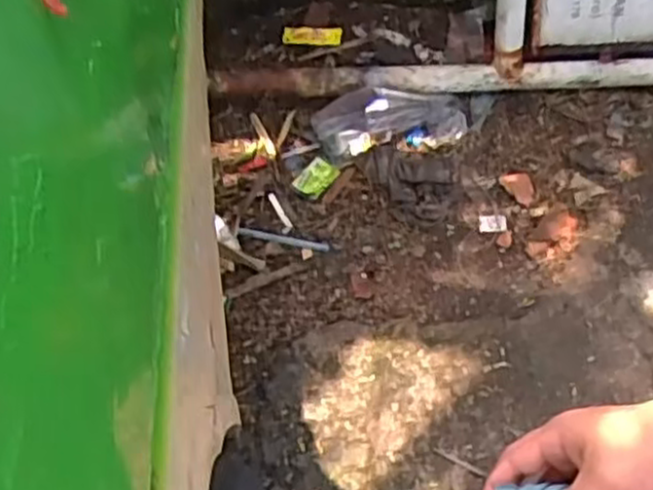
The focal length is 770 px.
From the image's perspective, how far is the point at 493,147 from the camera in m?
1.44

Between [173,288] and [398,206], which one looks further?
[398,206]

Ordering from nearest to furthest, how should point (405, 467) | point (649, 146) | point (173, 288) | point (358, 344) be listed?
1. point (173, 288)
2. point (405, 467)
3. point (358, 344)
4. point (649, 146)

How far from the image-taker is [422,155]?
1.45 metres

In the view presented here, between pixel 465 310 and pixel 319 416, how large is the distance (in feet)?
0.96

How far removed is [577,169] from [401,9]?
533mm

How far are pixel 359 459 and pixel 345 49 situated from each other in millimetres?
846

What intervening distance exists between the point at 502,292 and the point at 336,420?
351 mm

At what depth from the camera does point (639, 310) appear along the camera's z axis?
119.7 centimetres

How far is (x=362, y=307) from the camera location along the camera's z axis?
4.198ft

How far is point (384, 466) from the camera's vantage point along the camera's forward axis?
3.648 feet

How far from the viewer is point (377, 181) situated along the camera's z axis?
142.6 centimetres

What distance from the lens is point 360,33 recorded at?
1.60 m

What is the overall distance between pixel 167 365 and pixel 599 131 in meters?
1.11

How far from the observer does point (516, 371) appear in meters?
1.16

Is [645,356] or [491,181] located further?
[491,181]

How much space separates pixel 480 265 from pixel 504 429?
0.31 m

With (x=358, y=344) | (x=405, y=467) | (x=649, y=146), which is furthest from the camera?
(x=649, y=146)

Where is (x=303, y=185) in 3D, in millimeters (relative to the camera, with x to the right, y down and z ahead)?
(-42, -111, 1451)

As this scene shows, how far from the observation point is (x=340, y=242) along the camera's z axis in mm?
1377

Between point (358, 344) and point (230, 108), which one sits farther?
point (230, 108)

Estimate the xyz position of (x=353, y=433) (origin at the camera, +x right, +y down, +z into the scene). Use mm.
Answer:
(42, 274, 1145)

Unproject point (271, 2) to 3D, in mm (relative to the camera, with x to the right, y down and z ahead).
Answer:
(-115, -508, 1618)
